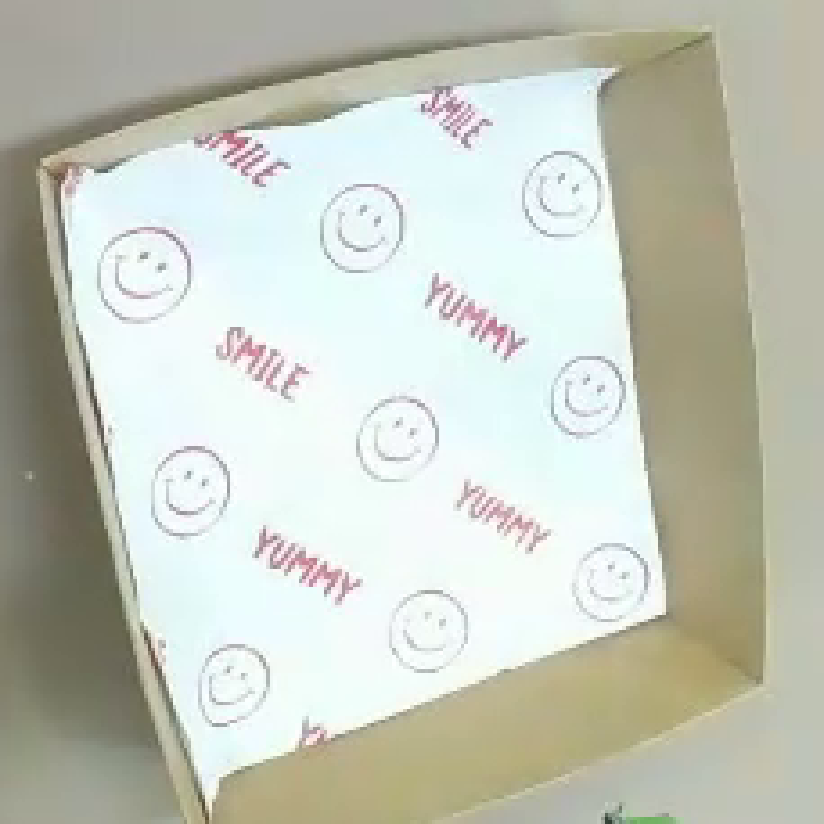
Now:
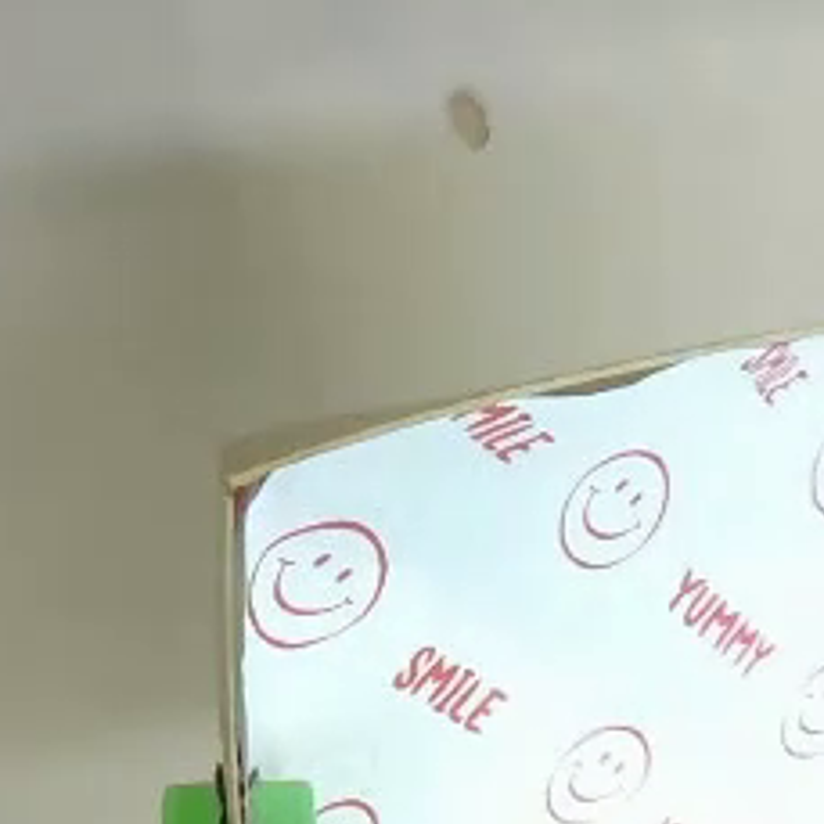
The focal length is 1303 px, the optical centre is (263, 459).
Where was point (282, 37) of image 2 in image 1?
out of view
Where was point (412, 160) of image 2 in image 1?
out of view
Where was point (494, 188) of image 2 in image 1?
out of view
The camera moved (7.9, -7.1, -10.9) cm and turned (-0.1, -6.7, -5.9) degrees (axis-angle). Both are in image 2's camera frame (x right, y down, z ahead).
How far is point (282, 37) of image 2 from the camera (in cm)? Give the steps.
Same point in image 1: out of view, so can't triangulate
Depth by eye: about 32.0 cm
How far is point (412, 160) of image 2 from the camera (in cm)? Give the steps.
Same point in image 1: out of view, so can't triangulate
Depth by eye: about 33.4 cm
